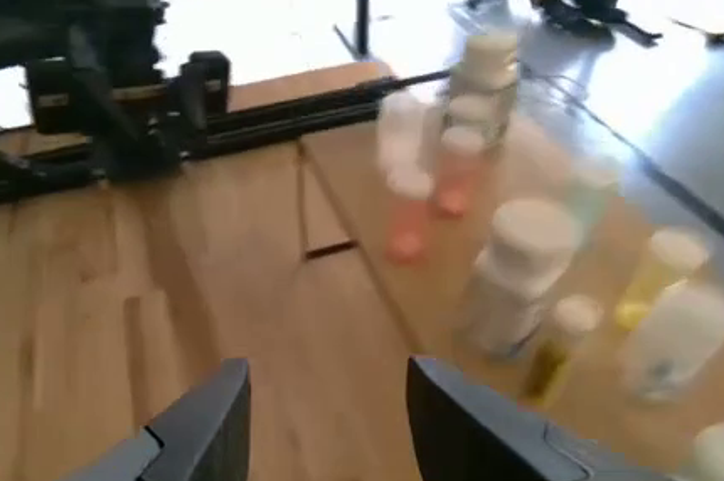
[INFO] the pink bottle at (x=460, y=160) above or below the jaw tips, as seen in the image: Above.
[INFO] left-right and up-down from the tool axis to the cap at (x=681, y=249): Right: 8 inches and down: 1 inch.
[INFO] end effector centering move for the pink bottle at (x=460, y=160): Right: 4 inches and up: 0 inches.
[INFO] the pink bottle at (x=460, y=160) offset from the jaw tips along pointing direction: 11 inches.
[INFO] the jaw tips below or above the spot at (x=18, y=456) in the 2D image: Above.
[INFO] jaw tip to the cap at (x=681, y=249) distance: 10 inches.
